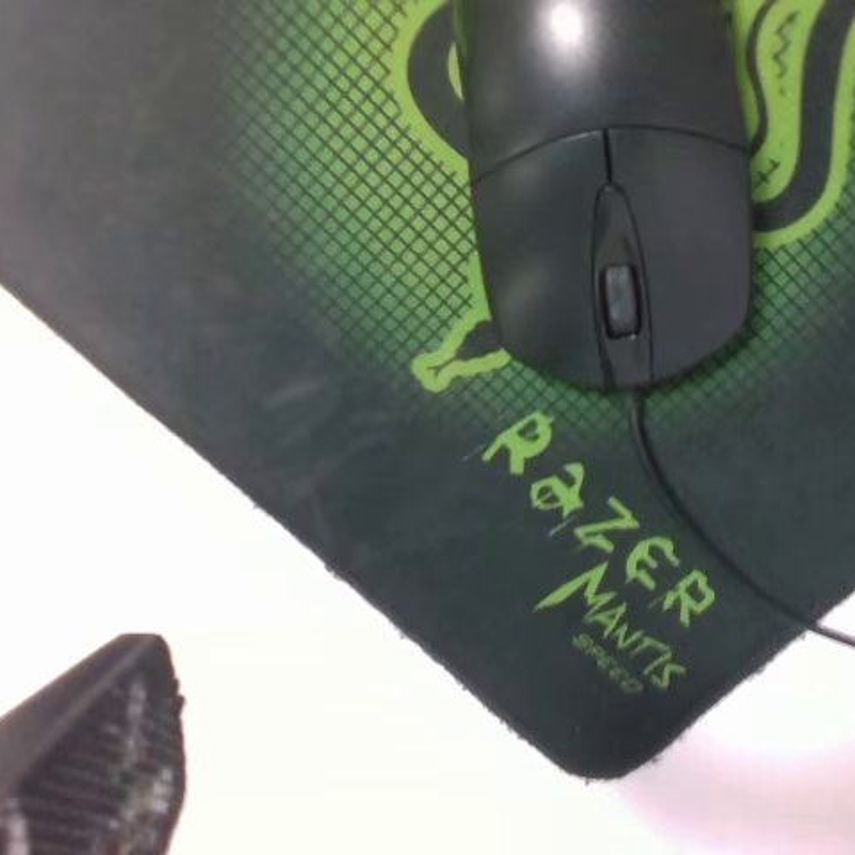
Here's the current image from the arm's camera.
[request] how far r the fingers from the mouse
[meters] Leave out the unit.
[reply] 0.127
